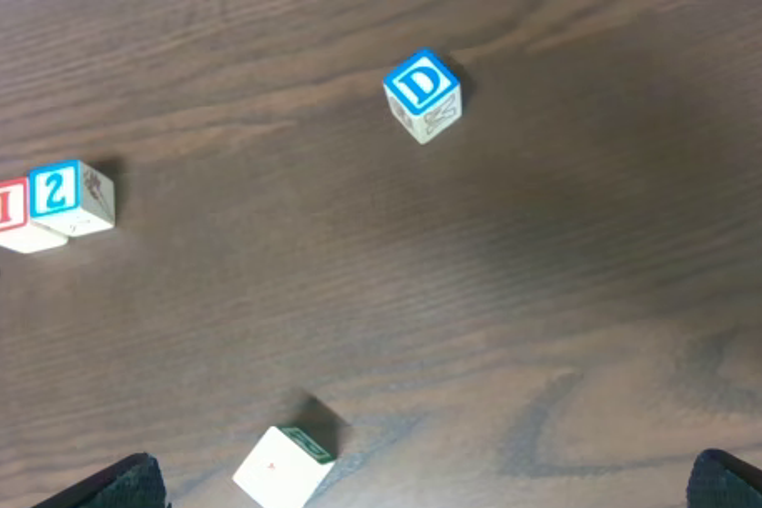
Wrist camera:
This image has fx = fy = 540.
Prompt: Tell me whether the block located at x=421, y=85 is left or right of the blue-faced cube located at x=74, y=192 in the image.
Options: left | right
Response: right

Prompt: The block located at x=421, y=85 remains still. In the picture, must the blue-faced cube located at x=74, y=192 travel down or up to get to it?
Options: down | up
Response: up

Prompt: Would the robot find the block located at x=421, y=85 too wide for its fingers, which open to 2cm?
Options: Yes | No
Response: Yes

